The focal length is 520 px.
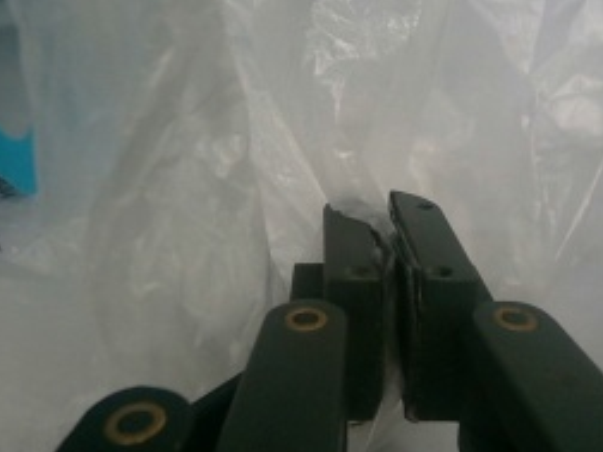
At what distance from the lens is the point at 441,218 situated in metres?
0.092

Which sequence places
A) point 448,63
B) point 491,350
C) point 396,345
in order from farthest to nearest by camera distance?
point 448,63 → point 396,345 → point 491,350

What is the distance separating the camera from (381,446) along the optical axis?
8.5 cm

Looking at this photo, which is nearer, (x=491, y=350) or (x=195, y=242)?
(x=491, y=350)

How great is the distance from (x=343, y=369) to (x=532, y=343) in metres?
0.024

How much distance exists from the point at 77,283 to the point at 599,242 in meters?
0.114

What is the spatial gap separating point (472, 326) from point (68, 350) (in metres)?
0.067

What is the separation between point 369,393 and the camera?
0.258 feet

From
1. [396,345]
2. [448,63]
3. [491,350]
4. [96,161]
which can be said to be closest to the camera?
[491,350]

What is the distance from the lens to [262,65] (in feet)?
0.425

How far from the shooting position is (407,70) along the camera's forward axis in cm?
13.8

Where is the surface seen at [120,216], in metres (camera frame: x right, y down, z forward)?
(-0.035, -0.002, 0.104)

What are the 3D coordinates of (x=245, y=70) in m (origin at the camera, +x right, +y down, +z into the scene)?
(-0.014, -0.039, 0.128)

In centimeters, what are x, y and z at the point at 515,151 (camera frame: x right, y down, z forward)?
(5.2, -1.8, 12.3)

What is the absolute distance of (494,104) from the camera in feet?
0.438

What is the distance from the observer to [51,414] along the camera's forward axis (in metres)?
0.087

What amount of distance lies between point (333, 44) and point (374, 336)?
84mm

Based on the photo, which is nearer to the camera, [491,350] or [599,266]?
[491,350]

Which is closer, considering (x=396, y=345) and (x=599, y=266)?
(x=396, y=345)

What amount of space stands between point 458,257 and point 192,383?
0.160 ft

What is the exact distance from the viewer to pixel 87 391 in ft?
0.292

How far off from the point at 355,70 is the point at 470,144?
0.114 ft

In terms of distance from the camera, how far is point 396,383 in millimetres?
84
